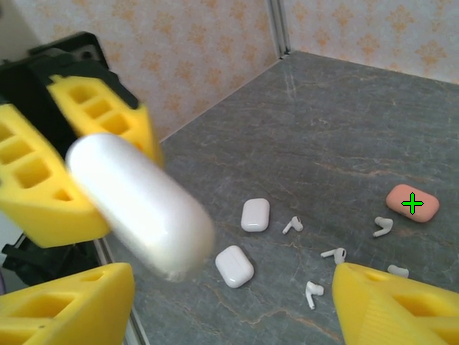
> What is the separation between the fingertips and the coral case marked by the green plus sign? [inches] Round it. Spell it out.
fifteen inches
